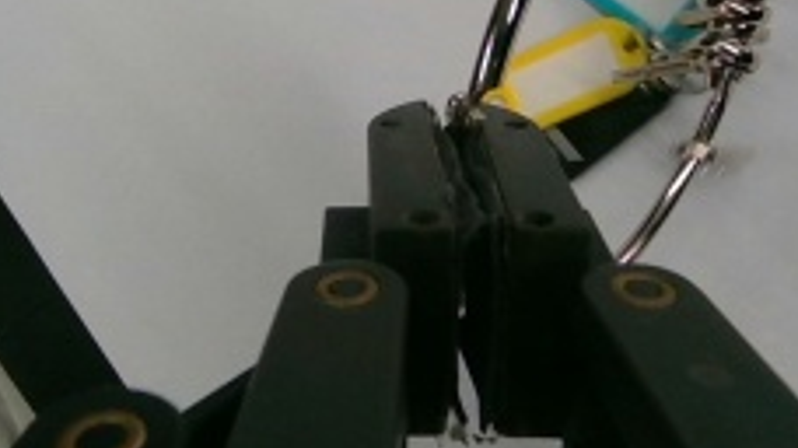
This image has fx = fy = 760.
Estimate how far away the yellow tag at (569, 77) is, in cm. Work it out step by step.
True size ≈ 2.1 cm
Edges: (553, 41), (585, 111)
Size in pixels = √((585 − 553)² + (111 − 41)²) = 77 px
Distance = focal length × true size ÷ size in pixels = 760 × 2.1 ÷ 77 = 20.7 cm
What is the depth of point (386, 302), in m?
0.071
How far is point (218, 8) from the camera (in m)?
0.248
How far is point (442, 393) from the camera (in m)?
0.081
